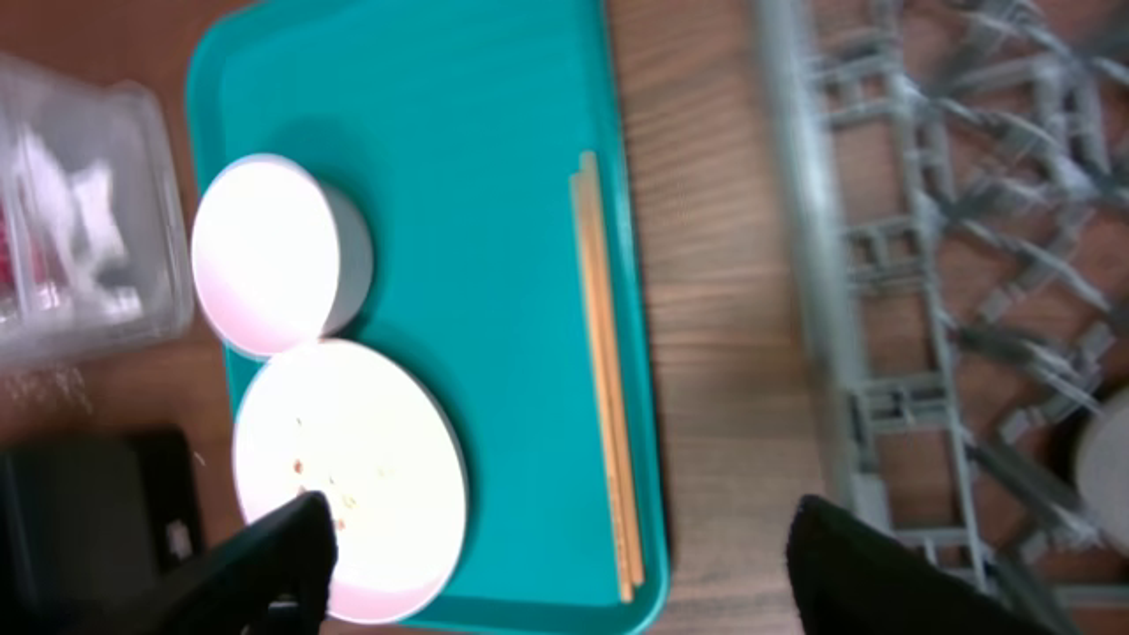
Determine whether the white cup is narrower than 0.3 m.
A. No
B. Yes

B

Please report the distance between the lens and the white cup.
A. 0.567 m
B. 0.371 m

B

